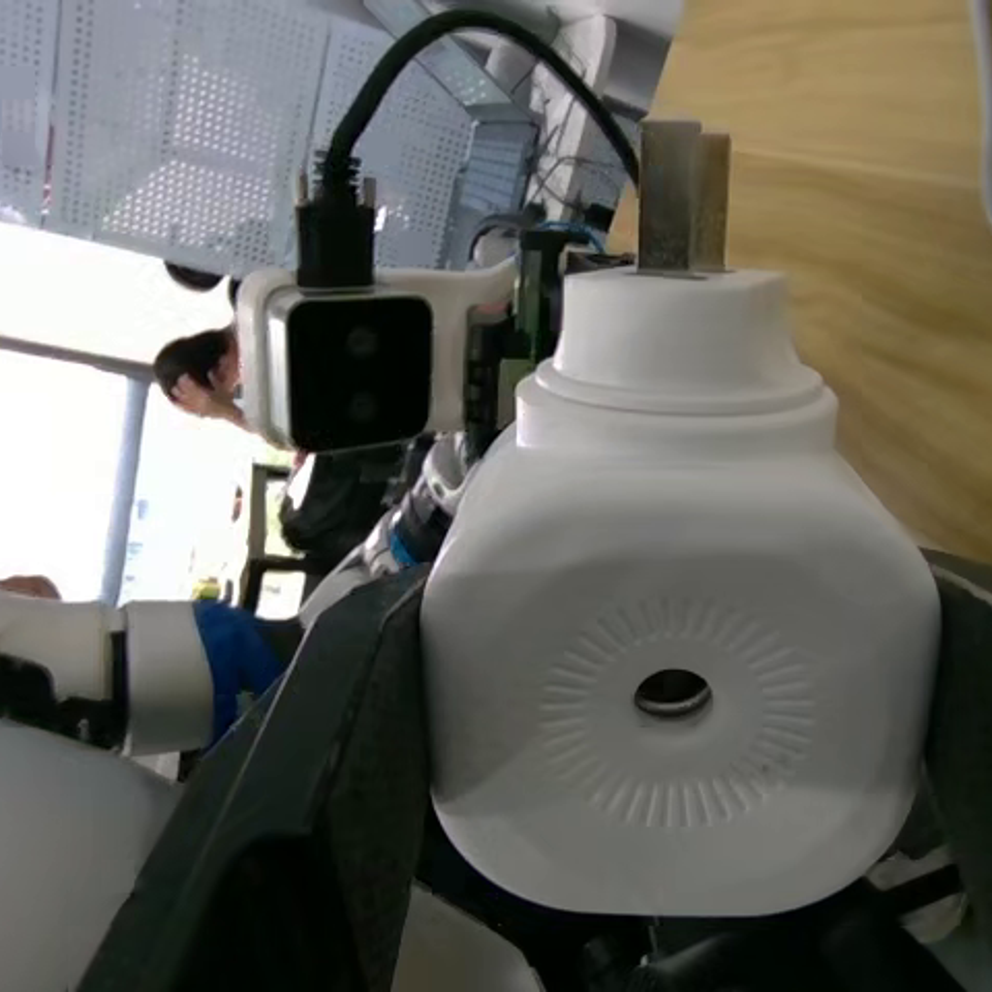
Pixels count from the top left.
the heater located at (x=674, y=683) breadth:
0.047 m.
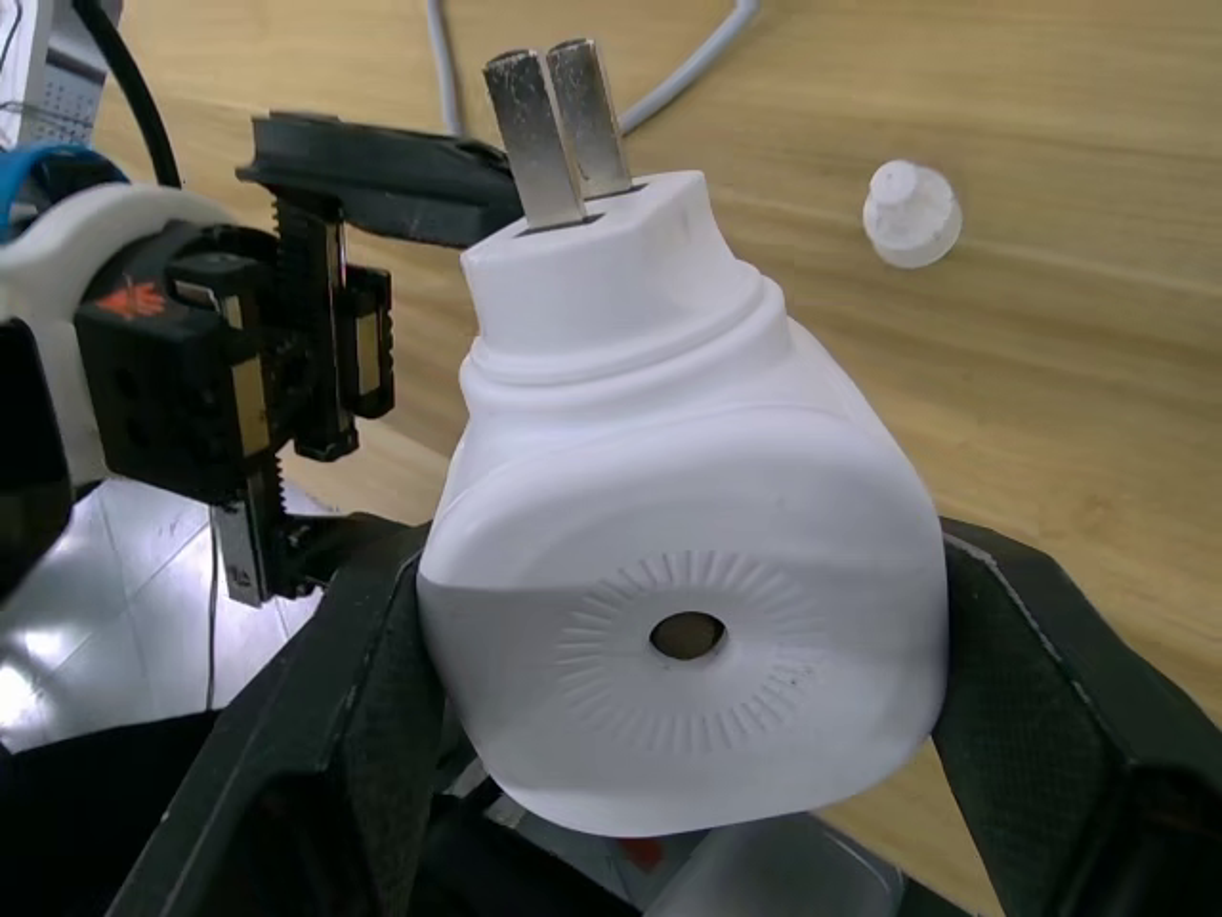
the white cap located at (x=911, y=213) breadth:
0.032 m.
